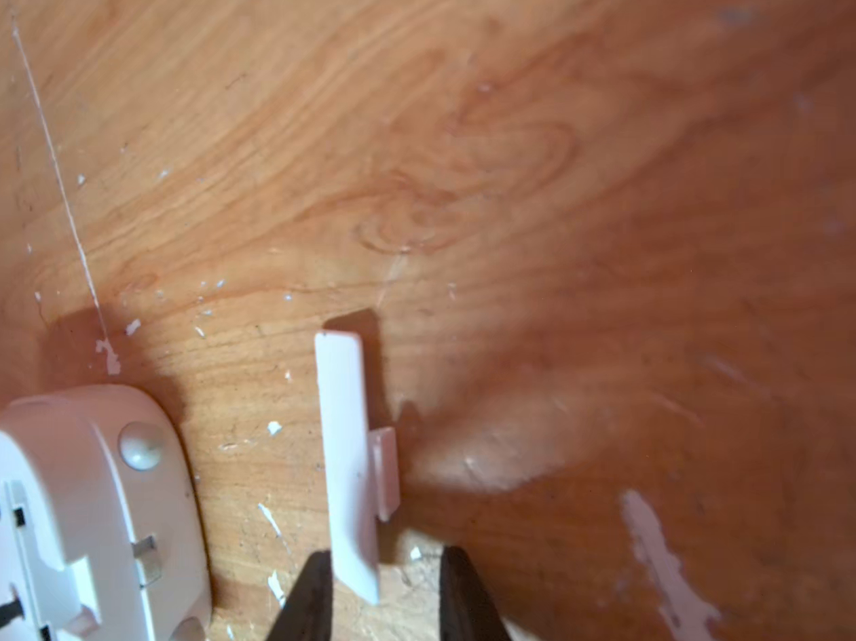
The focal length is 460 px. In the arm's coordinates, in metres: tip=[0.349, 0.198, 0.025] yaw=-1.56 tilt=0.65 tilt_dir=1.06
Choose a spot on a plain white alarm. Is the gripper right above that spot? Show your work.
Plain white alarm: at (82, 481)
Going straight down, the gripper lands at: (420, 546)
Gap right in the picture ≈ -0.089 m
Gap up in the picture ≈ 0.002 m
Picture right, in the arm's axes = (cos(yaw), sin(yaw)) = (cos(-1.56), sin(-1.56)) = (0.011, -1.000)
Picture up, in the arm's axes = (-sin(yaw), cos(yaw)) = (1.000, 0.011)
Move = gap right * picture right + gap up * picture up = -0.089 * (0.011, -1.000) + 0.002 * (1.000, 0.011) = (0.001, 0.089) m
New position = tip + move = (0.349, 0.198) + (0.001, 0.089) = (0.350, 0.287) m
Distance to move = sqrt(0.001^2 + 0.089^2) = 0.089 m
Lined up (within 0.02 m)? 0.089 >= 0.02, so no
